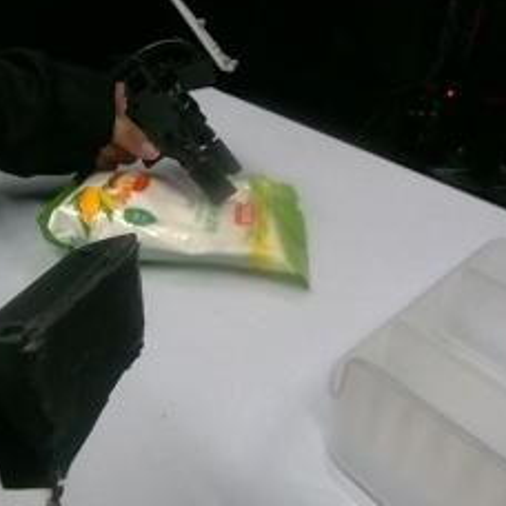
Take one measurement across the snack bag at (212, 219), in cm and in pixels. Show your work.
True size ≈ 20.3 cm
Opposite edges: (57, 195), (305, 234)
Apparent size = √((305 - 57)² + (234 - 195)²) = 251 px
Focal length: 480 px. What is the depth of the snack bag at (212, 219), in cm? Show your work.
Distance = focal length · true size / apparent size = 480 · 20.3 / 251 = 38.8 cm
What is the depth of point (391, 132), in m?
1.824
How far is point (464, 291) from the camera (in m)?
0.317
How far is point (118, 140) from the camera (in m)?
0.413
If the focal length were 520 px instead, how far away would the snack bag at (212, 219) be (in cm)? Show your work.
Distance = focal length · true size / apparent size = 520 · 20.3 / 251 = 42.1 cm
